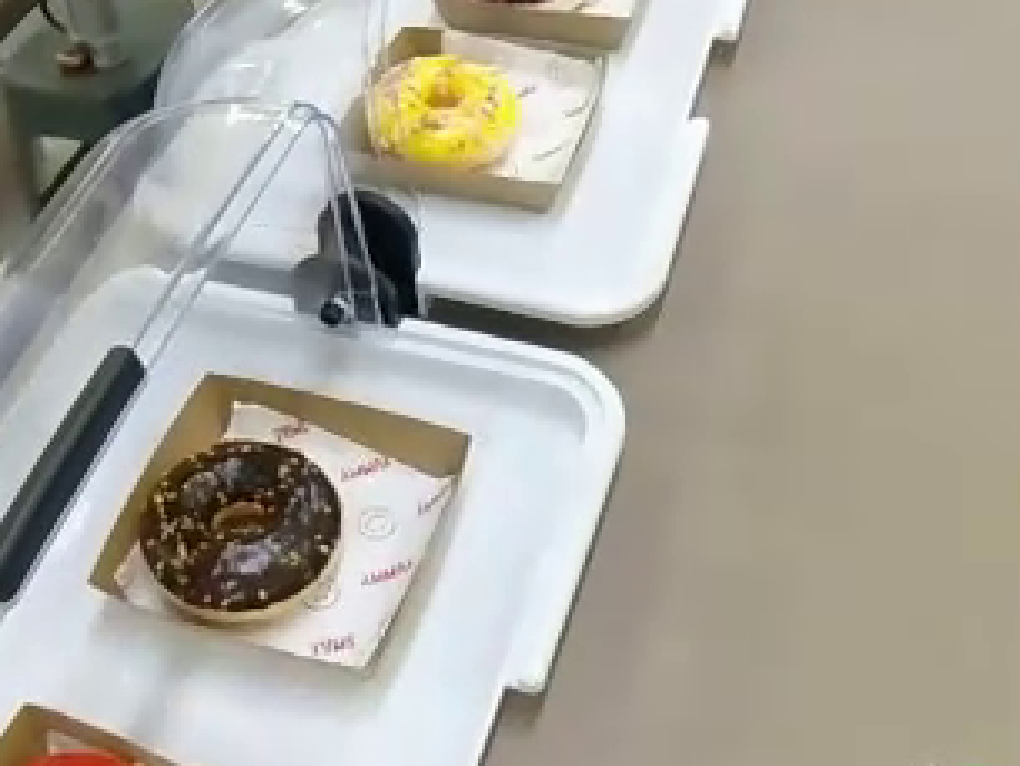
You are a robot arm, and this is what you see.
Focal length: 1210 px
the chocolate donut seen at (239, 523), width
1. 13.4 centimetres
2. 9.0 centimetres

2

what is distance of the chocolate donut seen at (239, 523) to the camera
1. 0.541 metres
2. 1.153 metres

1

